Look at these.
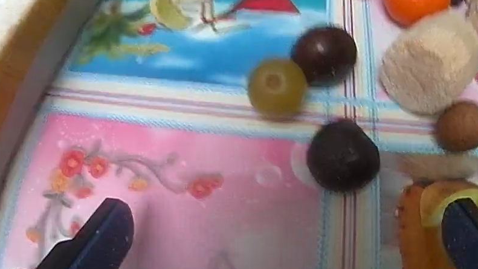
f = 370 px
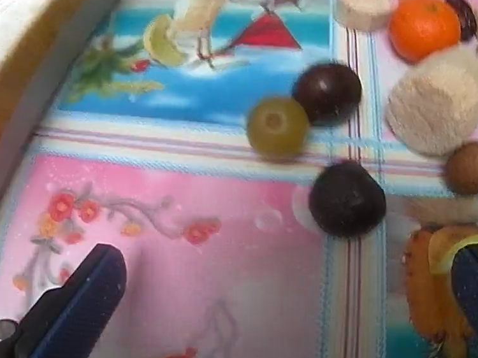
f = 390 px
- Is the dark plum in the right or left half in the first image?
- right
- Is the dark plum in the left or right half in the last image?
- right
